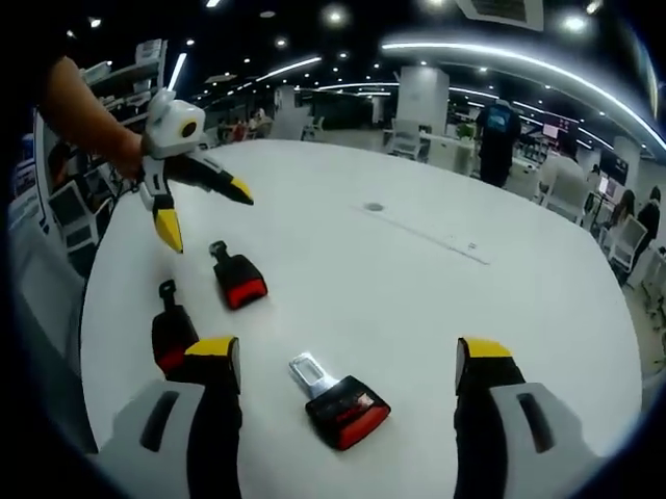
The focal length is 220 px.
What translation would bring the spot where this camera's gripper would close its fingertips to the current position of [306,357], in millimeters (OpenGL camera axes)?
(-36, -44, -64)

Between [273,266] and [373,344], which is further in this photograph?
[273,266]

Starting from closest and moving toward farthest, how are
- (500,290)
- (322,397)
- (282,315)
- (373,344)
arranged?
(322,397) < (373,344) < (282,315) < (500,290)

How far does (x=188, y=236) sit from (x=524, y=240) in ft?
2.469

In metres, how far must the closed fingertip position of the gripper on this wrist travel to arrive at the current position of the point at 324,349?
0.084

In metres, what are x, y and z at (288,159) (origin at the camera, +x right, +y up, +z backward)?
(-0.226, 0.380, -0.900)

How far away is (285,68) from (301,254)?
250.65 inches

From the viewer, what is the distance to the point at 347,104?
15.485 feet

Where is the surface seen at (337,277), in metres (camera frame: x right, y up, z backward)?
(-0.003, -0.041, -0.289)

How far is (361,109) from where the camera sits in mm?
4765

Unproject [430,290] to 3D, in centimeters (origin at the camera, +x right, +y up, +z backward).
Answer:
(11.8, -5.9, -26.9)

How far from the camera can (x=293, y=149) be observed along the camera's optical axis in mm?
1139

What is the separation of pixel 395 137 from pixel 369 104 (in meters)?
3.111

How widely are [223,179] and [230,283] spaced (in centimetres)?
13.8

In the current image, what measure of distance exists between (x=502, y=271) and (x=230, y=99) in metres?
6.778

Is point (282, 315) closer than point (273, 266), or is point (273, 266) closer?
point (282, 315)

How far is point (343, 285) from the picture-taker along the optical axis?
10.88 inches

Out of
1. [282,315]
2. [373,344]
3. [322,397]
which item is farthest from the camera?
[282,315]

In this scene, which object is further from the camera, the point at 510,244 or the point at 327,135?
the point at 327,135

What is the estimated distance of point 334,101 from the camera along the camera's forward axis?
15.501 feet

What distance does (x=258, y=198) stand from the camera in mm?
517

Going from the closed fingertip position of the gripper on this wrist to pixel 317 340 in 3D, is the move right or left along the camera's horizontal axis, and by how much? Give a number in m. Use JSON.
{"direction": "left", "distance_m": 0.026}

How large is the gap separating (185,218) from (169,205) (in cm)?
31.9

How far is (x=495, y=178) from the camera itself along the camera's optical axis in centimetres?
187.7

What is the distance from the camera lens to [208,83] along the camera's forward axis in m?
3.867

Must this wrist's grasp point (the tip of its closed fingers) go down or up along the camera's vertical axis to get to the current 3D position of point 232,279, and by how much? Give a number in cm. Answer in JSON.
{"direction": "up", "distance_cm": 2.4}

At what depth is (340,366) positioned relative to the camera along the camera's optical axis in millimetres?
182
